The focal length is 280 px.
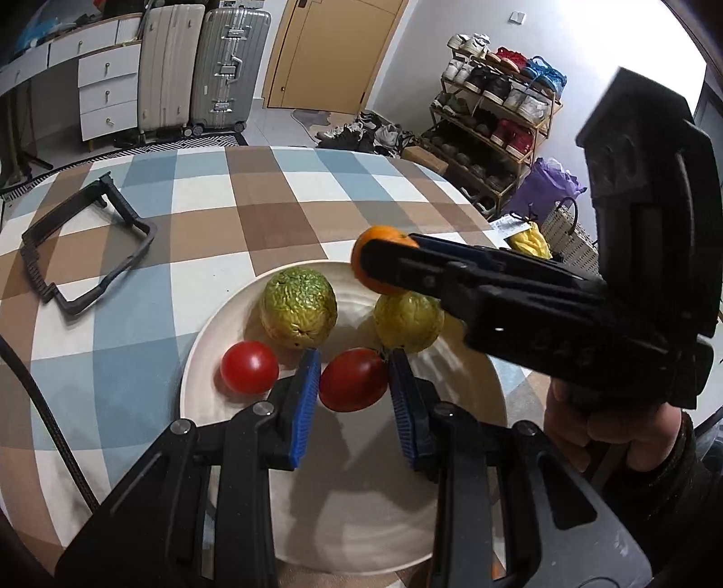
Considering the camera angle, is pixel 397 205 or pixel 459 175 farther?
pixel 459 175

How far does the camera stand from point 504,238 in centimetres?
83.2

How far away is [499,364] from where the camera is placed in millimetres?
248

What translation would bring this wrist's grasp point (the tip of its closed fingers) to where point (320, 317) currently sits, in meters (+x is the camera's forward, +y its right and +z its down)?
(0.036, -0.020, -0.013)

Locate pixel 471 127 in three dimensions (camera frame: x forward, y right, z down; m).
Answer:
(1.508, 0.777, -1.022)

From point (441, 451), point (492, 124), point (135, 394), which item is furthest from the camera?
point (492, 124)

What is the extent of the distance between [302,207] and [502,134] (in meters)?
1.640

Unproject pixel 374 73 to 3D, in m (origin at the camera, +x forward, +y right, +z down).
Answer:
(2.425, 0.229, -2.296)

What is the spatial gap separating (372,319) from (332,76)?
2973 millimetres

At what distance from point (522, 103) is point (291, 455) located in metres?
1.824

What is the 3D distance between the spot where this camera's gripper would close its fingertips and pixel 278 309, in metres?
0.056

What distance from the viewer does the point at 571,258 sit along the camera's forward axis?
0.901 m

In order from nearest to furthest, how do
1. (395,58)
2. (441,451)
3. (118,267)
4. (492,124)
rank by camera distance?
(441,451), (118,267), (492,124), (395,58)

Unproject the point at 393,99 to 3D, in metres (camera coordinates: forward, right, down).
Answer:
(2.514, 0.425, -1.972)

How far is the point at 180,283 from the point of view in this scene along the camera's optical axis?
0.196 metres

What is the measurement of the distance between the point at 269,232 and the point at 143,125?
178.7 centimetres

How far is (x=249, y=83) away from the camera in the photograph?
1.355m

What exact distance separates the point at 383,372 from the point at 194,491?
9.4 centimetres

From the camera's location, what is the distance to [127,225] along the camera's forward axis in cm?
21.0

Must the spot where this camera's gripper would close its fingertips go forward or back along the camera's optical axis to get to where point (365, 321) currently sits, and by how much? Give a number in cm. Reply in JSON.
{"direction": "forward", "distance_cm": 9.4}

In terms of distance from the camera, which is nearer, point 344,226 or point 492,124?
point 344,226

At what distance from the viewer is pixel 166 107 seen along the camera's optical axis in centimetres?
116.1

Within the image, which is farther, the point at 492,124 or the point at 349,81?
the point at 349,81

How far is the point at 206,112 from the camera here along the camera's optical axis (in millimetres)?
1348

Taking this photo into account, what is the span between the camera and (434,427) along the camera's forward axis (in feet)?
0.237

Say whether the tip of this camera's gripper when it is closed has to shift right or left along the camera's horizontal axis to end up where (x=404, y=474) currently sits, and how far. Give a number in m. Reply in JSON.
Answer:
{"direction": "right", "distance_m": 0.034}

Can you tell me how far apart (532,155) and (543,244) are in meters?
0.957
